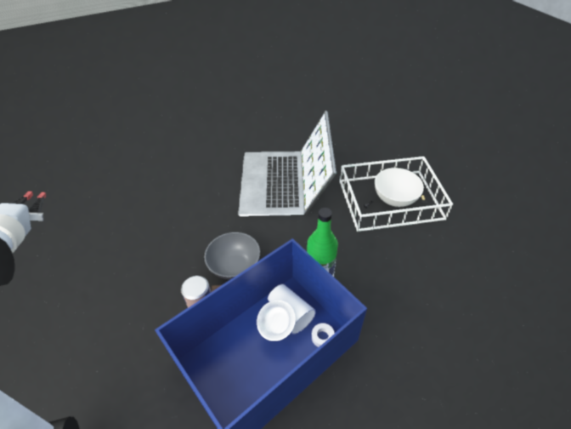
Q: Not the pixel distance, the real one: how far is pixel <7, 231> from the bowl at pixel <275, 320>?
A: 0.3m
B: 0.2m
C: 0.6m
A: C
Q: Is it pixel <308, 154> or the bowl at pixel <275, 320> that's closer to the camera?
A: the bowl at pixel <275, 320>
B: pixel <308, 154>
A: A
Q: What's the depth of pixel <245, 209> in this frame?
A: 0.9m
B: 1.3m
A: B
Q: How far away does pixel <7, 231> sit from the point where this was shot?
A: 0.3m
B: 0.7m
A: B
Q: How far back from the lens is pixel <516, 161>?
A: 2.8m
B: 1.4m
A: B
